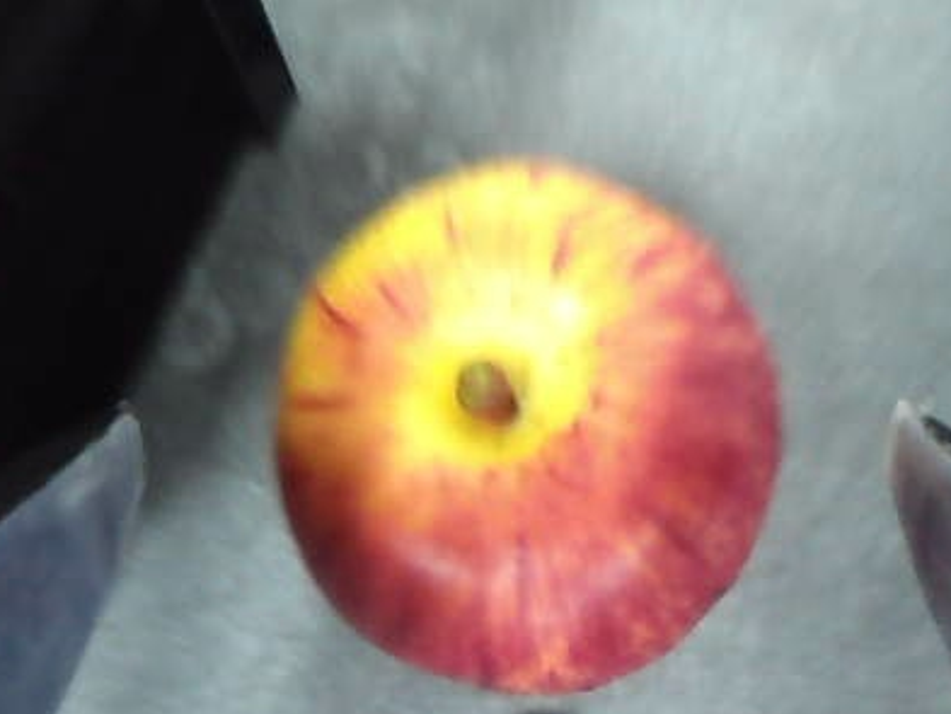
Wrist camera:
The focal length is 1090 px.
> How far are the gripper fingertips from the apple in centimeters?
0.3 cm
